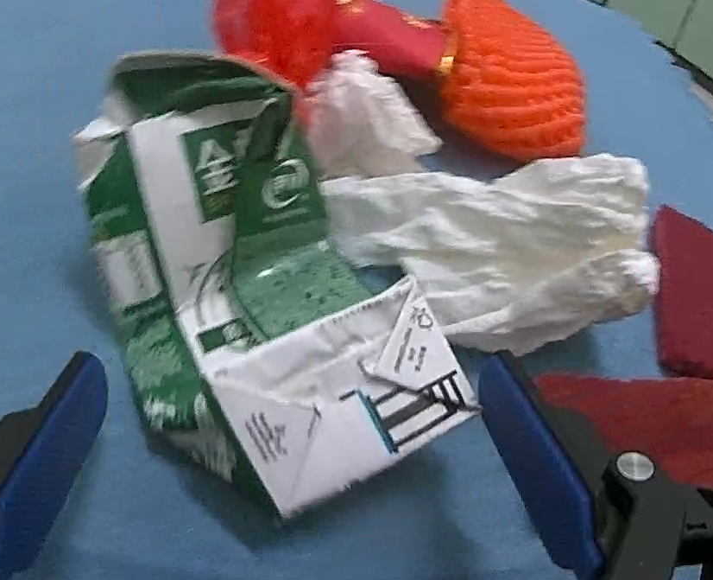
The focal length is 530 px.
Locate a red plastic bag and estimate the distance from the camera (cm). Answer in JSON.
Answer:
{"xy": [273, 9], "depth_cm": 14.4}

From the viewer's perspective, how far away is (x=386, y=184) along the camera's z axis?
6.48 inches

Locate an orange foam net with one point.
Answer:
[515, 79]

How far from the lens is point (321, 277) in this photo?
0.437ft

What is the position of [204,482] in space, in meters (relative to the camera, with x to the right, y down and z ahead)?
(-0.036, 0.048, 0.121)

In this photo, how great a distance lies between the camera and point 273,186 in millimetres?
133

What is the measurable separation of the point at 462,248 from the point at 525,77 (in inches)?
4.04

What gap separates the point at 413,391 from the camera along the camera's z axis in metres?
0.112

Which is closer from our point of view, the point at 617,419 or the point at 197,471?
the point at 197,471

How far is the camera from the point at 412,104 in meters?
0.230

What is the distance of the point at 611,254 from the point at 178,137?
11.7cm

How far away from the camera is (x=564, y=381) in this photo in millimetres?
151

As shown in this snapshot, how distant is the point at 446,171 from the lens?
0.211 metres

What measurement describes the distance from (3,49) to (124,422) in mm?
222

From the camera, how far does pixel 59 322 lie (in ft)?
0.448

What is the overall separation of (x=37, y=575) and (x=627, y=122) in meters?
0.332

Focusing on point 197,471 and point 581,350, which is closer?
point 197,471

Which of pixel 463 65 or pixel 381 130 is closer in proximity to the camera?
pixel 381 130

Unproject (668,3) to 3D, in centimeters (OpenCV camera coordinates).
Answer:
(130.8, -108.5, 164.5)
